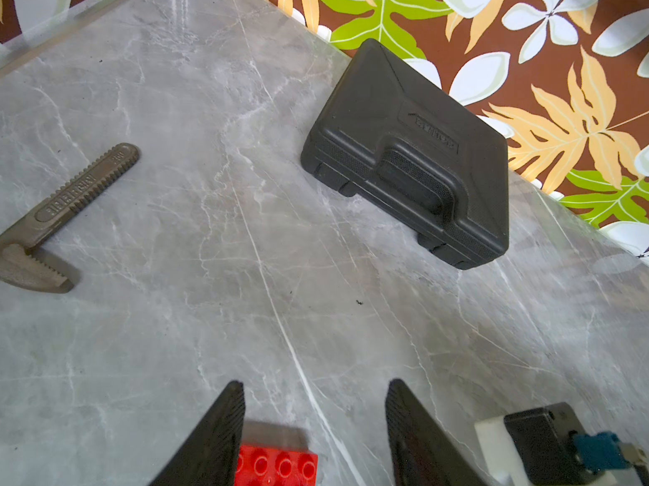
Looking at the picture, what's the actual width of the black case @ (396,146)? I'd say 224 mm.
